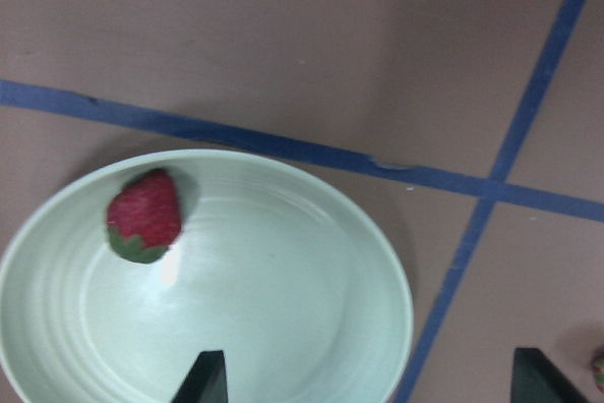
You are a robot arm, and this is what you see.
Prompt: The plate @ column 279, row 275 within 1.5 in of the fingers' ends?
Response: no

